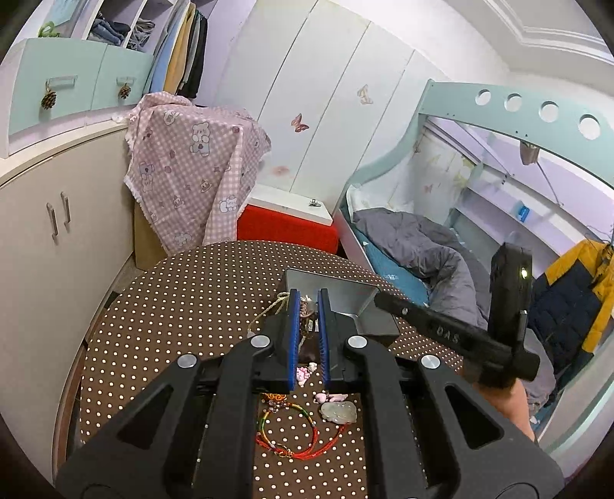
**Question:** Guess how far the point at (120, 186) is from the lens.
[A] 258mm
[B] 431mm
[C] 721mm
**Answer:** [C] 721mm

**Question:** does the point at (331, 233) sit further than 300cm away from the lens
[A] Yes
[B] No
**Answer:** [B] No

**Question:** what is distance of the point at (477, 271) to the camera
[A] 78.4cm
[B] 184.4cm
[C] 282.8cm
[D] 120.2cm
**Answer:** [D] 120.2cm

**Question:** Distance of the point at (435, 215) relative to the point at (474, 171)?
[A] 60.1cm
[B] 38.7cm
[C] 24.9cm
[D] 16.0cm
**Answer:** [A] 60.1cm

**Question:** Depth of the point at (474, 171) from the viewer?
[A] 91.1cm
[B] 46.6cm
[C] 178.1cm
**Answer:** [C] 178.1cm

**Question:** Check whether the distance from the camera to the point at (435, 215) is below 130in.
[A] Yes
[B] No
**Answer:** [A] Yes

